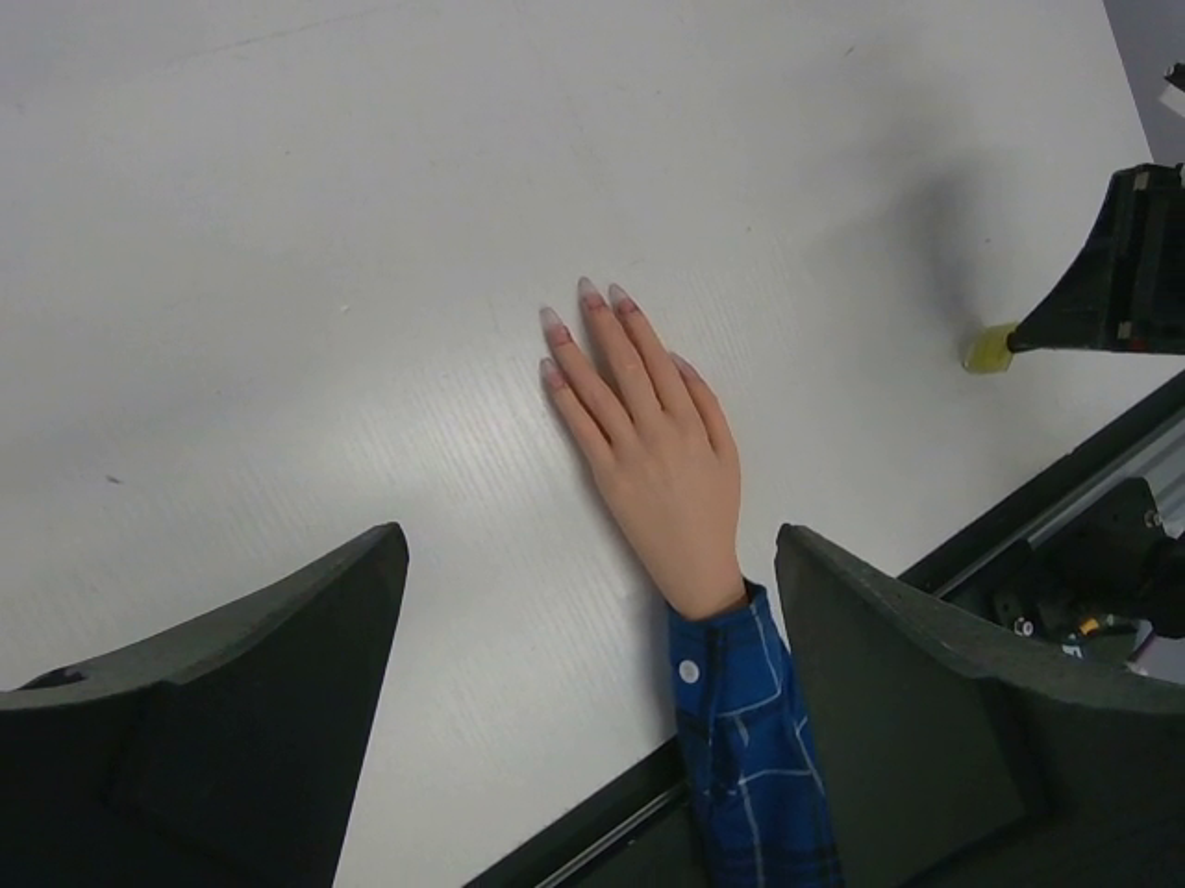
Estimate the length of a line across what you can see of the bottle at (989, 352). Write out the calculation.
True span ≈ 3.4 cm
Endpoints: (989, 328), (989, 374)
Span in pixels = 374 - 328 = 46 px
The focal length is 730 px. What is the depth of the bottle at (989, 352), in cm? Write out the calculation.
Depth = focal length * true span / span in pixels = 730 * 3.4 / 46 = 54.0 cm
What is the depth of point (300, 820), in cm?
9.9
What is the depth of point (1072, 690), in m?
0.07
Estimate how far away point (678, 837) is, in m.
0.43
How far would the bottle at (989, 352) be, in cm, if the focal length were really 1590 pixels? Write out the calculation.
Depth = focal length * true span / span in pixels = 1590 * 3.4 / 46 = 117.5 cm
